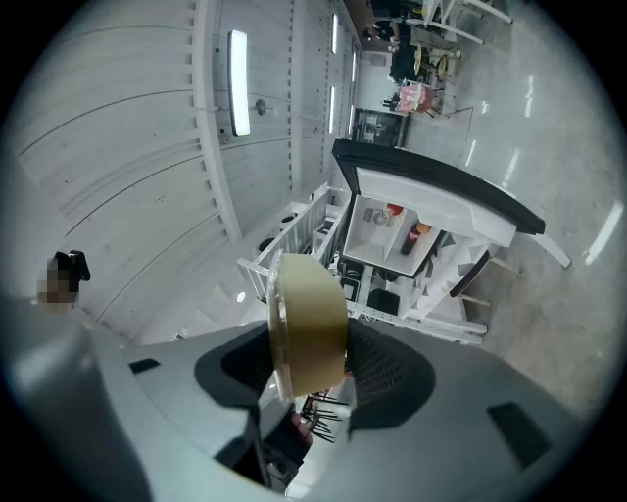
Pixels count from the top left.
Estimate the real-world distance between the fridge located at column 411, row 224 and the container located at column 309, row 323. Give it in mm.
Just about 884 millimetres.
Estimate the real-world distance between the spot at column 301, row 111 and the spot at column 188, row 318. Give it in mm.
Just about 3708 millimetres.
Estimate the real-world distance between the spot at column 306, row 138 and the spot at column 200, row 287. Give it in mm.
Just about 3586 millimetres.
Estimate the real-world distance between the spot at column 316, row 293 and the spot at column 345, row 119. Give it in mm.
Just about 5667 millimetres.
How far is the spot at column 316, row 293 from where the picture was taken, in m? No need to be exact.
Maybe 0.09 metres.
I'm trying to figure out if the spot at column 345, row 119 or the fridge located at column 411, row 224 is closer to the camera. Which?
The fridge located at column 411, row 224 is closer.
